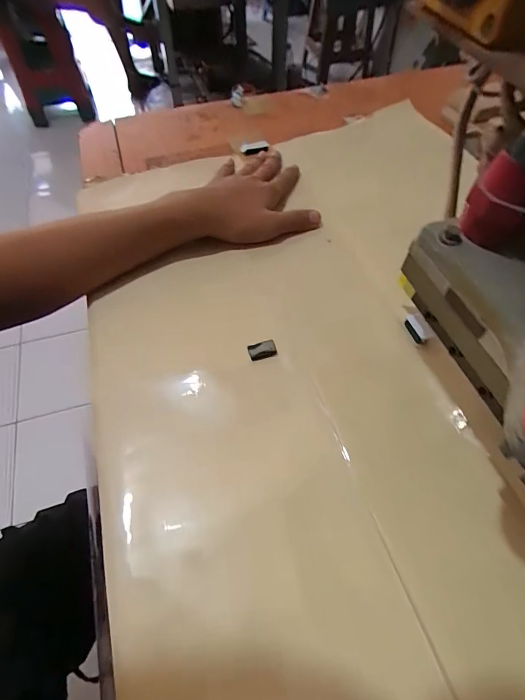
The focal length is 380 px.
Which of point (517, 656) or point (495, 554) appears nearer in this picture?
point (517, 656)

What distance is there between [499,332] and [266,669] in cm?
21.9

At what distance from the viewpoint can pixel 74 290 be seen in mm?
343

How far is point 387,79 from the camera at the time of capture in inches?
23.51

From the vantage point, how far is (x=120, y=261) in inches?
13.24

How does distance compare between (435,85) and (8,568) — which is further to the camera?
(435,85)

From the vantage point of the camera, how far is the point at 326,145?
468 mm

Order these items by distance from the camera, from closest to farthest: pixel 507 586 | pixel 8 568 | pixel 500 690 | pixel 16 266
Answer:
1. pixel 500 690
2. pixel 507 586
3. pixel 16 266
4. pixel 8 568

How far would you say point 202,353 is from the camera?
1.360 ft

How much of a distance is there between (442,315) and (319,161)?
1.118ft

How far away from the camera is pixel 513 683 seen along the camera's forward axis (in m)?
0.190

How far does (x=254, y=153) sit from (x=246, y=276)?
18.8cm

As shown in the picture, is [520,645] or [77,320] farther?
[77,320]

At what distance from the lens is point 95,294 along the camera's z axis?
345 mm

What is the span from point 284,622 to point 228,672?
3.9cm

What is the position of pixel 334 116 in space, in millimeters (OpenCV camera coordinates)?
(114, -372, 597)

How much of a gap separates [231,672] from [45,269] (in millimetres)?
327

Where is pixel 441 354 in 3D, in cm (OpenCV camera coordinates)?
(14.4, 0.4, 30.1)

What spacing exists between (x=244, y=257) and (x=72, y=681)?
53.5 cm

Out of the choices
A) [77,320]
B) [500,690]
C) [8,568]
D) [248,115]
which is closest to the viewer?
[500,690]

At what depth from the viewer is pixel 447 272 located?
0.204 metres

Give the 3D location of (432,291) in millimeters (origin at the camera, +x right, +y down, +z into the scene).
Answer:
(98, -34, 218)

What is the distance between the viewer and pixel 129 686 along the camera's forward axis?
8.06 inches
